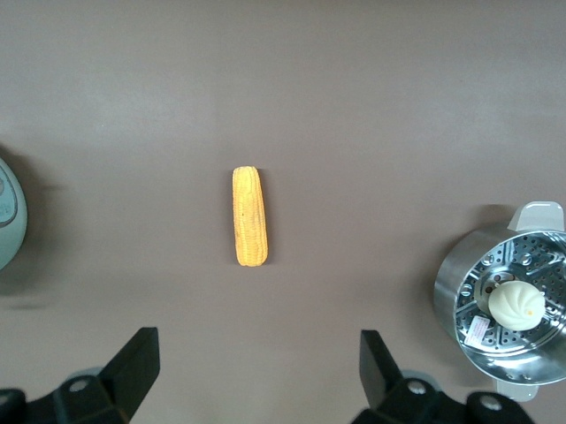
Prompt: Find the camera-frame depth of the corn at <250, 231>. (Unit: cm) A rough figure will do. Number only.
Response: 52

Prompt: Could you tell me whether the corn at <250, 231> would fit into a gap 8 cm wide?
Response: Yes.

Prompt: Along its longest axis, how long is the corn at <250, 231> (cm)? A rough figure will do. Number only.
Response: 15

